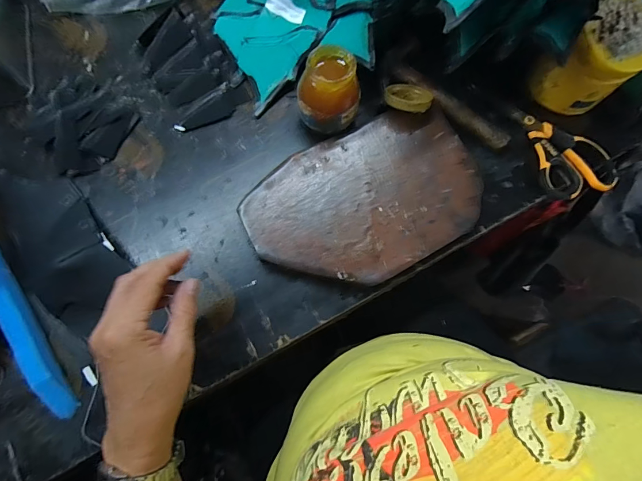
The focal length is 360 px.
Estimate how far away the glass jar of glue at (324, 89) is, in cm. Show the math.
Opposite edges: (328, 45), (328, 134)
Actual span ≈ 10.2 cm
Span in the image = 134 - 45 = 89 px
Depth = focal length · actual span / span in the image = 360 · 10.2 / 89 = 41.3 cm
